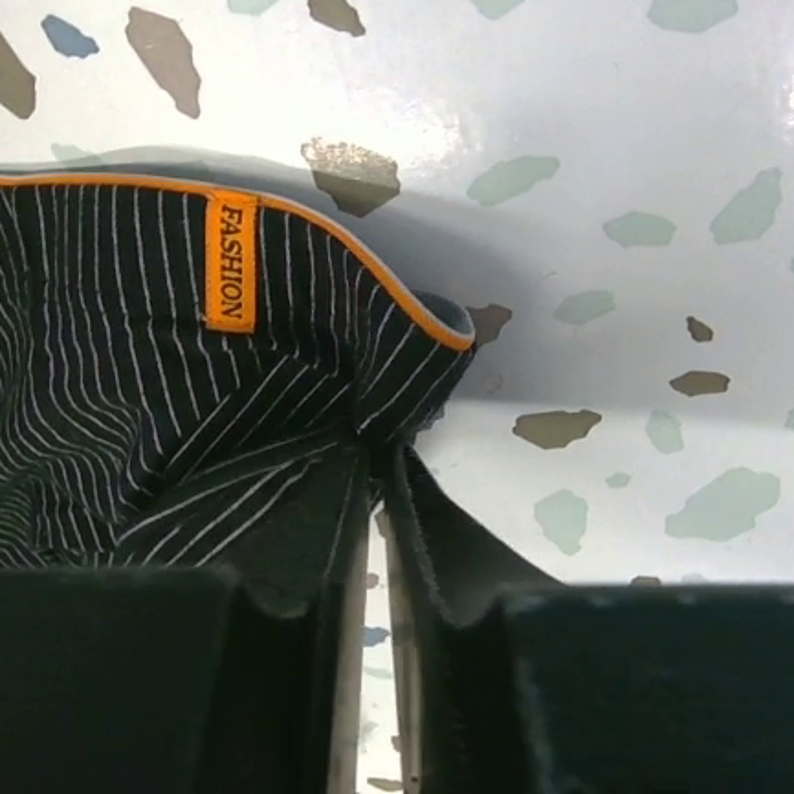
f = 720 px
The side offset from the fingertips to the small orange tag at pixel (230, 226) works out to 2.8 centimeters left.
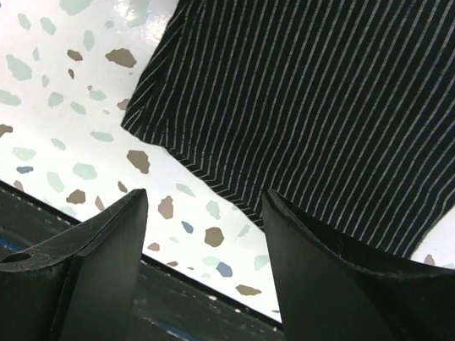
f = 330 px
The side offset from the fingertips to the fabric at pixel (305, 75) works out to 5.3 centimeters right.
